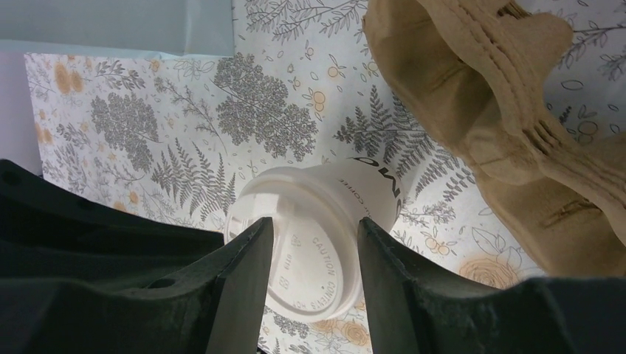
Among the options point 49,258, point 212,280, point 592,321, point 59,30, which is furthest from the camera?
point 59,30

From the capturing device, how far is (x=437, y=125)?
21.0cm

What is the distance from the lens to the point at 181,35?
0.253m

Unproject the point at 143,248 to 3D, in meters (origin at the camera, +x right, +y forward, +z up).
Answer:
(-0.100, 0.184, -0.040)

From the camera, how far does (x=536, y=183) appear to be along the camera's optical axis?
194mm

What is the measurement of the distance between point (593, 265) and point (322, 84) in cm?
21.8

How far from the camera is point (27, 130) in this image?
0.591 m

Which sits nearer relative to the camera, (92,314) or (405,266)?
(92,314)

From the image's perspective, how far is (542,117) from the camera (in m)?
0.134

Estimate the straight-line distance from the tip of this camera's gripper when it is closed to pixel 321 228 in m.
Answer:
0.006

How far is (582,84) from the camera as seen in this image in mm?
182

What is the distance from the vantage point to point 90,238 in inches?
6.75

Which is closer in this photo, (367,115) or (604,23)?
(604,23)

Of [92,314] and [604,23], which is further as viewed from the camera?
[604,23]

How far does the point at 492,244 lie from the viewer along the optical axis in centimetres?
23.0

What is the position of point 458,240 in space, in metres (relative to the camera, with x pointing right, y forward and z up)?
(0.109, 0.242, -0.046)

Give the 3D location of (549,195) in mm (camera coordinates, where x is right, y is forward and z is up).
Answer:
(141, 191, -9)

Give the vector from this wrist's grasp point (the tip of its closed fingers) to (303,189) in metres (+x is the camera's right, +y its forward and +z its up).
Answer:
(-0.006, 0.006, 0.014)

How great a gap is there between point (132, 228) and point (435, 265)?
0.162 metres

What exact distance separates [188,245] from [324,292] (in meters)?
0.088

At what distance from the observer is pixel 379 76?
23.9cm

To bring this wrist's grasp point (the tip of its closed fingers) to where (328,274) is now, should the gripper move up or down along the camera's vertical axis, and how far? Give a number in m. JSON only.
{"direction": "down", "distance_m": 0.028}

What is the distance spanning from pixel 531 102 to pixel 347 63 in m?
0.150

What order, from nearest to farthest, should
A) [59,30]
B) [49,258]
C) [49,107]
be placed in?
[49,258], [59,30], [49,107]

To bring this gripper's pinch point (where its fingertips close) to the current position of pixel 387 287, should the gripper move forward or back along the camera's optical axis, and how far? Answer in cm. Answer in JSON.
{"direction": "back", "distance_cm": 6.6}

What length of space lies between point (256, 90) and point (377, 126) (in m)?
0.123

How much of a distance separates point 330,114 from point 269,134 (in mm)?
70
